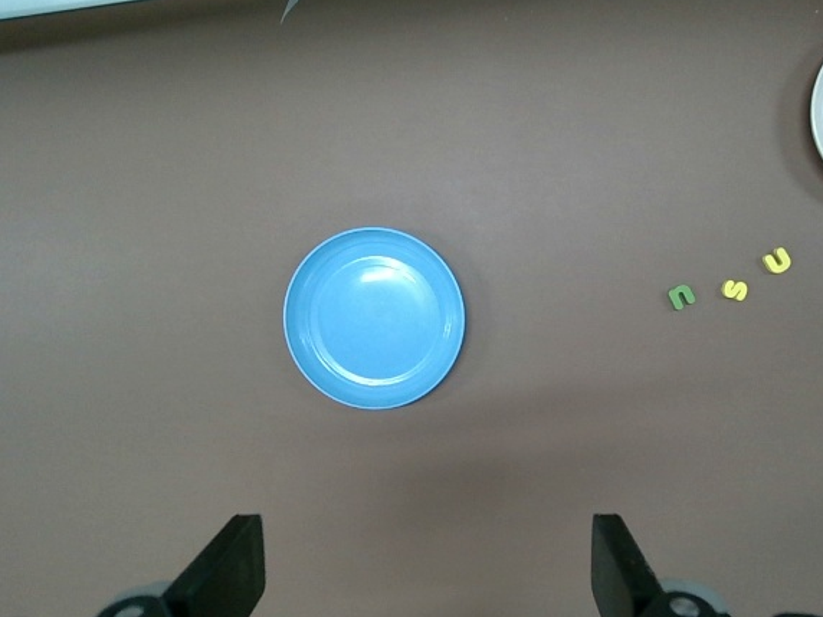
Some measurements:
From the image, the width of the blue plate is estimated at 0.197 meters.
